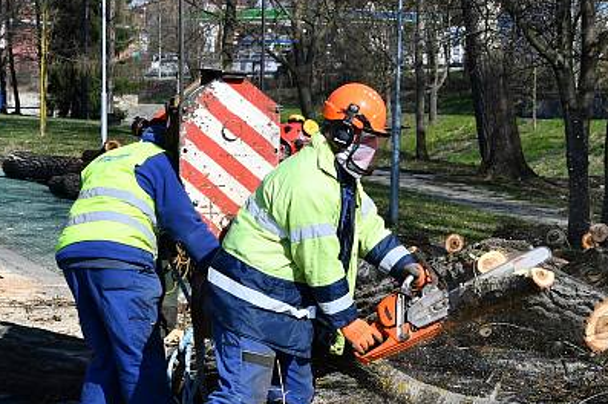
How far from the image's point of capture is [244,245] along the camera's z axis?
195 inches

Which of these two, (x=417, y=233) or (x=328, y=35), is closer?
(x=417, y=233)

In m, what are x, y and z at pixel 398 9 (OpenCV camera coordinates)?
(1.04, -2.10, 13.09)

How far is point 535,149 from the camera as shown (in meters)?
34.3

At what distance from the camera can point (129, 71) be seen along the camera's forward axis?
5117 cm

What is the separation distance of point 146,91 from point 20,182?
117ft

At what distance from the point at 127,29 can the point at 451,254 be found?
4057cm

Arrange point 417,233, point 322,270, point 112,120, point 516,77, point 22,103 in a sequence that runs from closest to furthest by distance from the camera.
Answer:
1. point 322,270
2. point 417,233
3. point 516,77
4. point 112,120
5. point 22,103

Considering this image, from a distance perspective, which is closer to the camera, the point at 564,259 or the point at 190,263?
the point at 190,263

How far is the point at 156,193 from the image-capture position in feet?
18.2

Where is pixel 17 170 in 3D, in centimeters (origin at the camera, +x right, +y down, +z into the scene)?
(-520, -57, 2236)

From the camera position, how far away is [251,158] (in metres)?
6.96

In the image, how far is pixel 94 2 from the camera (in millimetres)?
47495

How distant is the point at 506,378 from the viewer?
6640 mm

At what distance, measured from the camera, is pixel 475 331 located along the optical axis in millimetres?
7423

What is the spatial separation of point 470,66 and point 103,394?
1766 cm

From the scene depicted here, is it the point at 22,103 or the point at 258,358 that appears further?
the point at 22,103

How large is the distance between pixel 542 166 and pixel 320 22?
15.6 metres

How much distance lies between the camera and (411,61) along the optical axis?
32135mm

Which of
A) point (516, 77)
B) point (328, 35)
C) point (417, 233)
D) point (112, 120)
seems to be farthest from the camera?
point (112, 120)

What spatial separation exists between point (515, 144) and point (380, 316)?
65.2ft

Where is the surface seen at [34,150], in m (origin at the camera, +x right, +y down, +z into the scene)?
(-6.25, -1.19, 28.51)

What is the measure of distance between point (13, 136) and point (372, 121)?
94.1 ft
